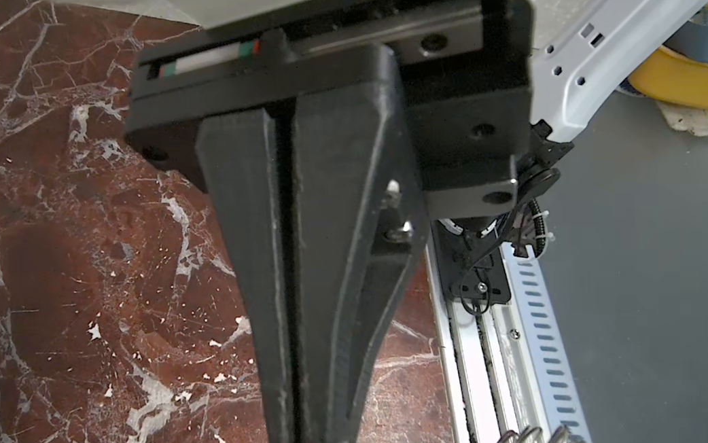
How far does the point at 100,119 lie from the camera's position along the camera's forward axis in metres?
0.46

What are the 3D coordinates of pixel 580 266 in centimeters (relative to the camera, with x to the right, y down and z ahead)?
(24.4, 4.8, 54.8)

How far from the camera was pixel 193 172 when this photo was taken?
129 mm

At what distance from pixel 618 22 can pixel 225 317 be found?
14.37 inches

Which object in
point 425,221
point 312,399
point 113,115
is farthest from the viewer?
point 113,115

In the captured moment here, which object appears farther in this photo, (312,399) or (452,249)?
(452,249)

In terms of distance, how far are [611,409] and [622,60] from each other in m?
0.29

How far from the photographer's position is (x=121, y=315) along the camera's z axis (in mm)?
364

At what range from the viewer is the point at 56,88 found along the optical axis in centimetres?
46.7

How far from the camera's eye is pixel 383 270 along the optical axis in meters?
0.13

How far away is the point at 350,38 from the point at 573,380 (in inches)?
17.77

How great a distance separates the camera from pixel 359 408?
11.3cm

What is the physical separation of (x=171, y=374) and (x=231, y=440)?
70mm

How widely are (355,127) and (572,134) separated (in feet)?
1.15

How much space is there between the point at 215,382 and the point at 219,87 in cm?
30.8

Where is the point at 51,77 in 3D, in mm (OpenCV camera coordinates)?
(-338, -150, 472)

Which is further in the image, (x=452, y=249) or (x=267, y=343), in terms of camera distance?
(x=452, y=249)

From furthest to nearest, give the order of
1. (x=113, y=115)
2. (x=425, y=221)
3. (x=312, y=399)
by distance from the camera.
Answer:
(x=113, y=115)
(x=425, y=221)
(x=312, y=399)

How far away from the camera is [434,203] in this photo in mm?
144

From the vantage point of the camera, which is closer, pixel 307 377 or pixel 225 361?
pixel 307 377

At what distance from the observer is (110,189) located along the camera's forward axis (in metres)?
0.42

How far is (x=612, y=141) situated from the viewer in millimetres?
691

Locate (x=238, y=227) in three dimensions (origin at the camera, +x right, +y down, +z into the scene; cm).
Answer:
(-2.7, 0.2, 10.1)
